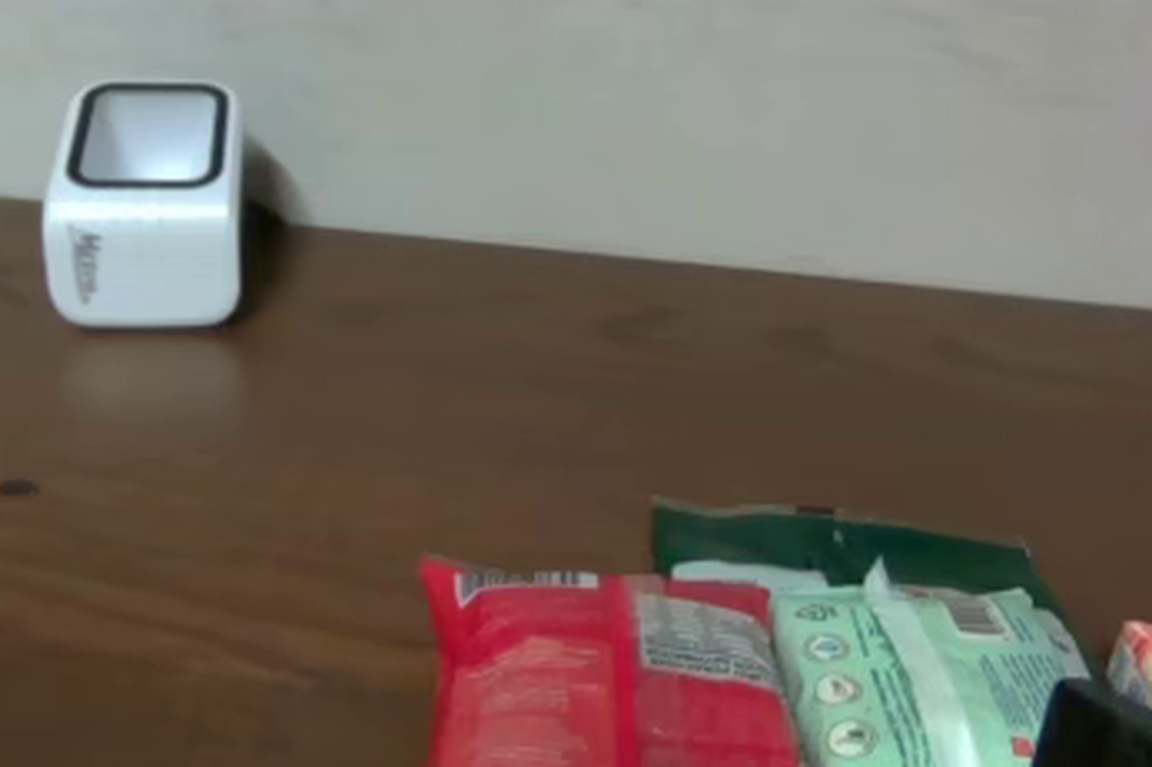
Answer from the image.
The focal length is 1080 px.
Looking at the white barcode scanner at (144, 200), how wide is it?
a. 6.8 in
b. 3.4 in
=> b.
